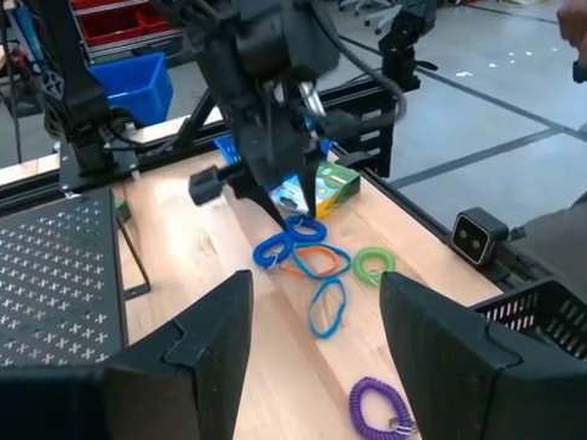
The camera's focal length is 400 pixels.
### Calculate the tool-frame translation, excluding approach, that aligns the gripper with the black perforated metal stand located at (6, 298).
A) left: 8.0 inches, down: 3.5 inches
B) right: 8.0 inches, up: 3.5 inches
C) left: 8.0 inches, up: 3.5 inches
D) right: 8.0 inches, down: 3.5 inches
A)

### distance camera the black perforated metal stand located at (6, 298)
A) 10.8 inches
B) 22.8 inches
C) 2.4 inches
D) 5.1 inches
A)

